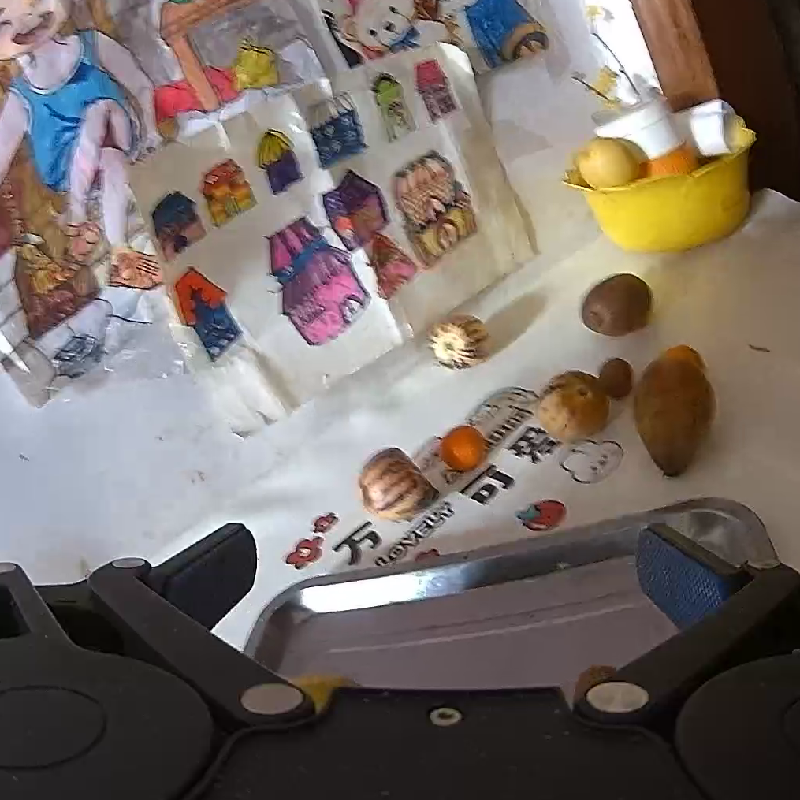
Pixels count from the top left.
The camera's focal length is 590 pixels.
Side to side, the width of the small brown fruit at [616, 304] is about 2.3 in.
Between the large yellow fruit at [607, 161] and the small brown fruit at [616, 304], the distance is 5.6 in.
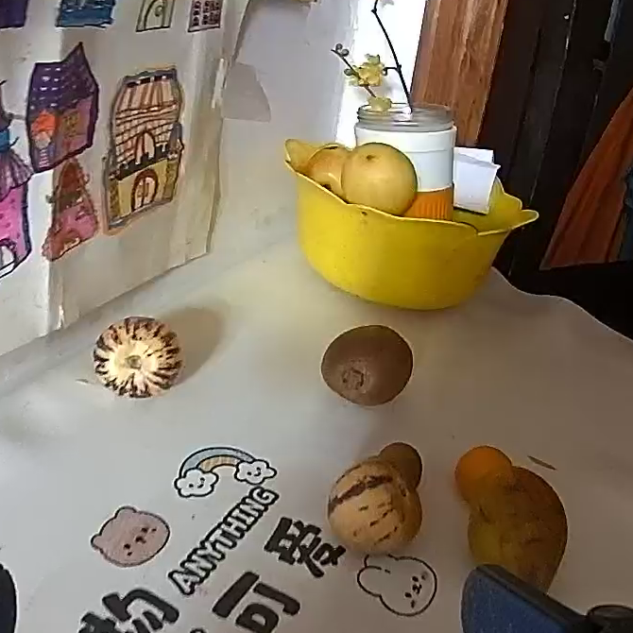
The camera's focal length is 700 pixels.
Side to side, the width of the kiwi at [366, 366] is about 2.2 in.
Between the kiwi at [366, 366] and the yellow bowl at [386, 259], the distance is 5.0 in.
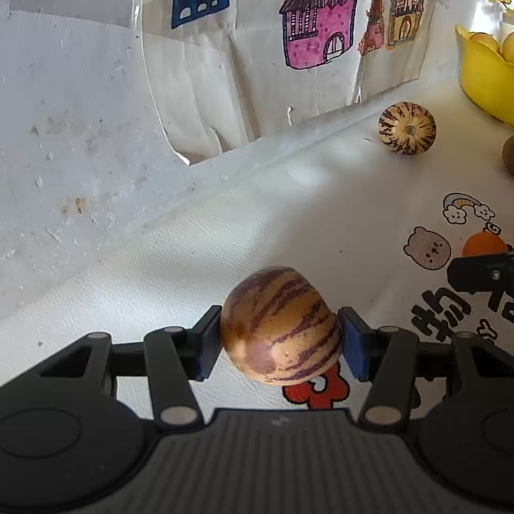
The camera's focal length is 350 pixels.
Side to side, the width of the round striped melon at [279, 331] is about 1.7 in.
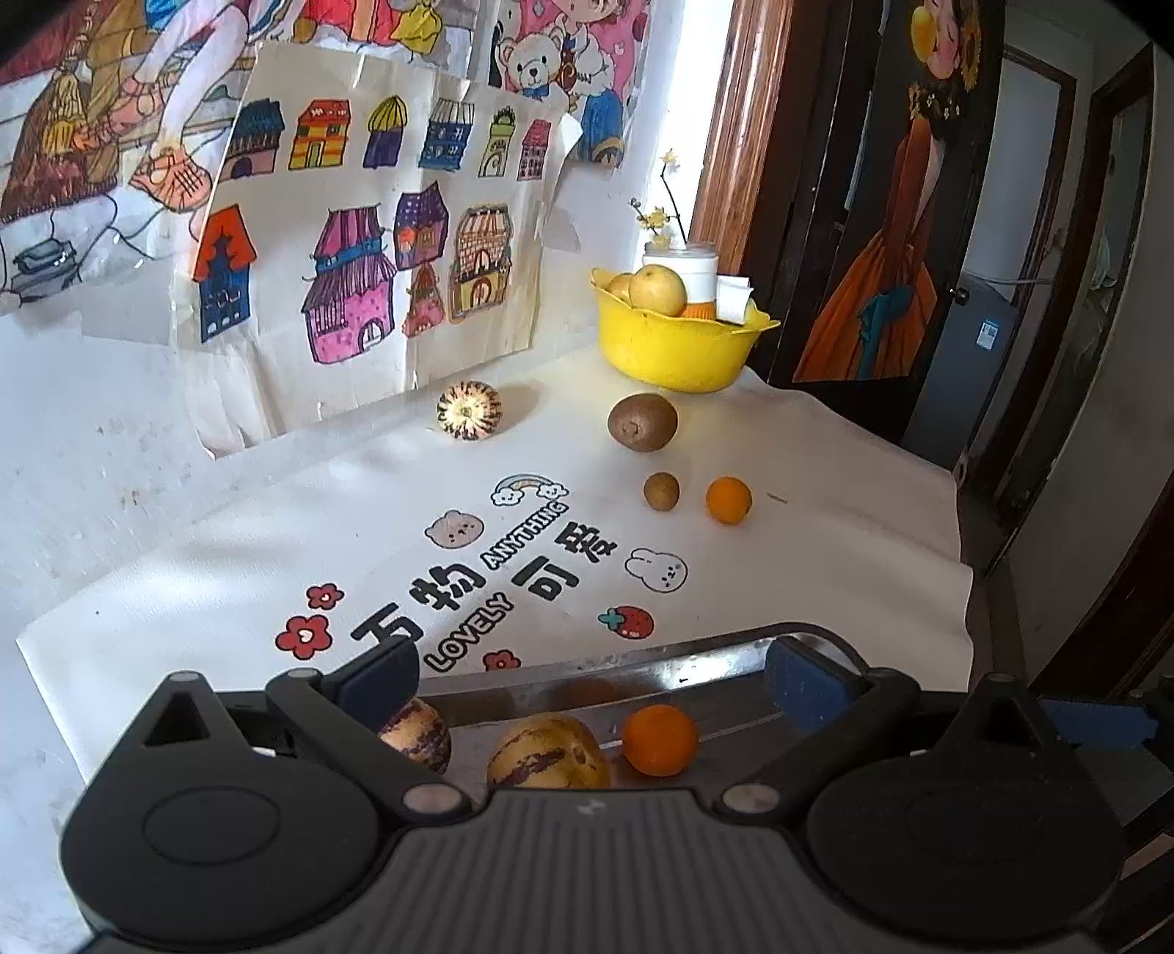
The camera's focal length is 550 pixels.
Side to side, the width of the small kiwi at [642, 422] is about 2.4 in.
